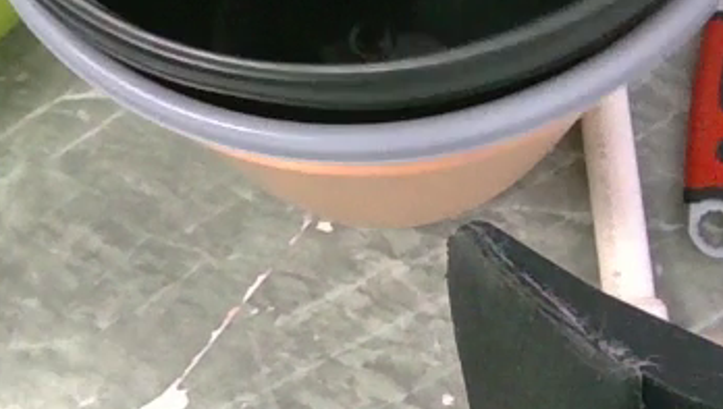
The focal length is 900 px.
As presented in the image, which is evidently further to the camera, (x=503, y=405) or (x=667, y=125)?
(x=667, y=125)

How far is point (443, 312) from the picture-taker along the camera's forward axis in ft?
1.64

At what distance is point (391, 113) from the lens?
9.08 inches

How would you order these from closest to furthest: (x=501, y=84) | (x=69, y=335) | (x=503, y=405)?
(x=503, y=405), (x=501, y=84), (x=69, y=335)

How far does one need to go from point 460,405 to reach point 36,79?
1.008 ft

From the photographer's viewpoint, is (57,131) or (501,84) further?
(57,131)

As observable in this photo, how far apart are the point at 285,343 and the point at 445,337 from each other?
0.281 ft

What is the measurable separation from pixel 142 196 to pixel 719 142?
12.46 inches

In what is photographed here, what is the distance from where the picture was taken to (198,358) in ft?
1.63

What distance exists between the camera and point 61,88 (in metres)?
0.52

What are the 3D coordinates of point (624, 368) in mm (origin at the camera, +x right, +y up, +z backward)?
(24, -15, -88)

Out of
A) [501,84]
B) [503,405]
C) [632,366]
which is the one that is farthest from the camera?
[501,84]

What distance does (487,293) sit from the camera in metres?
0.13

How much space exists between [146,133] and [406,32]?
0.572ft

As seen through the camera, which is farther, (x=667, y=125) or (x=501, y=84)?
(x=667, y=125)

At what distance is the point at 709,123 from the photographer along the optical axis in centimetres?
50.1

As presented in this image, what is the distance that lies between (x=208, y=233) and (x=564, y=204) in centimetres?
19.6

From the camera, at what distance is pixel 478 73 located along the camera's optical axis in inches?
8.60

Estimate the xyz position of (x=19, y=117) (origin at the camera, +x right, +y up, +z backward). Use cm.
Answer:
(-20.6, 5.2, -52.2)

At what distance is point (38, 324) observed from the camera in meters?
0.50

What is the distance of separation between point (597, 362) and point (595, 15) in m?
0.14

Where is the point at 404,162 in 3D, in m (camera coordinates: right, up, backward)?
(0.010, 0.011, -0.238)

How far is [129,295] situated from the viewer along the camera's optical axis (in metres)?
0.50
